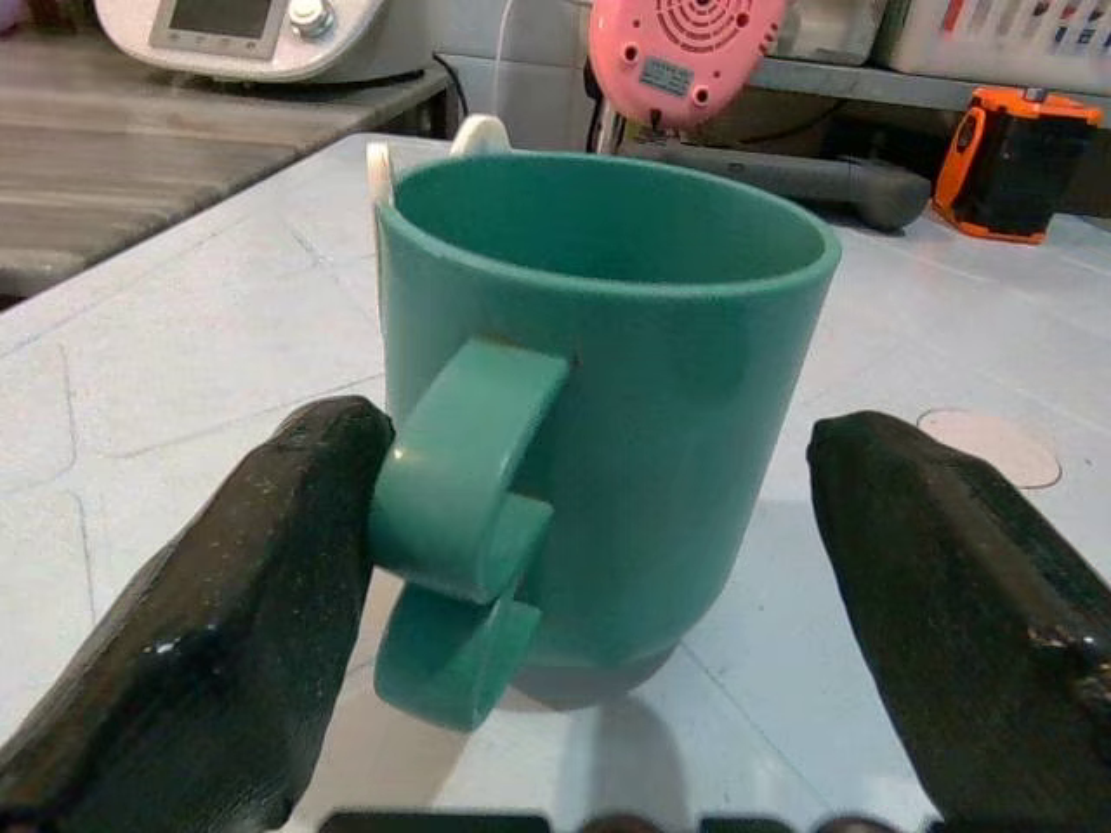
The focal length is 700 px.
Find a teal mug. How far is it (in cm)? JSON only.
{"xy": [599, 406], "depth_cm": 9.9}
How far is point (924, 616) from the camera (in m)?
0.07
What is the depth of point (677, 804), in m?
0.13
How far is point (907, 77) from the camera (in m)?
0.53
